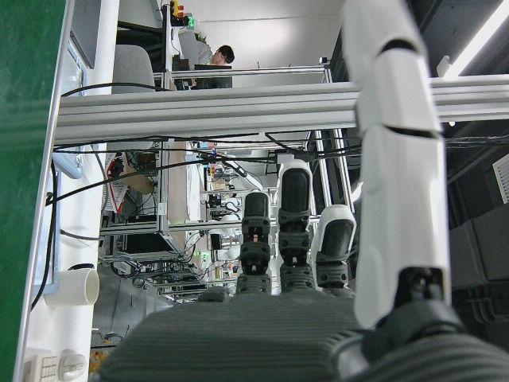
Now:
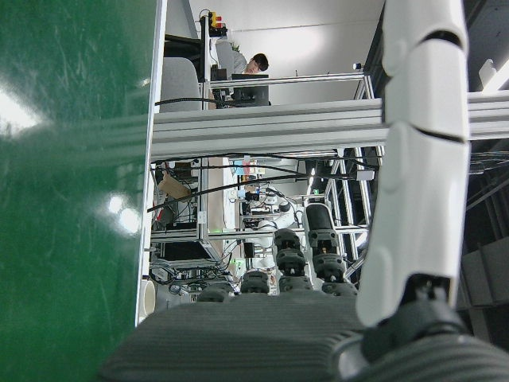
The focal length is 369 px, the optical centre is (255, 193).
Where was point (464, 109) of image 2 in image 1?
moved
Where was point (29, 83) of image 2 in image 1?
out of view
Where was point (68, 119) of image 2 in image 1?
out of view
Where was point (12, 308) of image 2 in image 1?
out of view
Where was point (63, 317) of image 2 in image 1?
out of view
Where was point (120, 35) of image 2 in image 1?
[7, 15]
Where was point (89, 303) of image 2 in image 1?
out of view
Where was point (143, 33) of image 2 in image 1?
[44, 14]
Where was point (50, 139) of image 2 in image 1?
out of view
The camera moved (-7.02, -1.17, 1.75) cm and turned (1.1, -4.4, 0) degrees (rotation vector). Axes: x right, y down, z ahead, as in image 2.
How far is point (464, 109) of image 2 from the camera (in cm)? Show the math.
Same point in image 1: it moved, so can't triangulate
Estimated depth ≈ 5.9 cm
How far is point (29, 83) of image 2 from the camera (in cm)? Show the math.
Same point in image 1: out of view, so can't triangulate
Estimated depth ≈ 17.7 cm
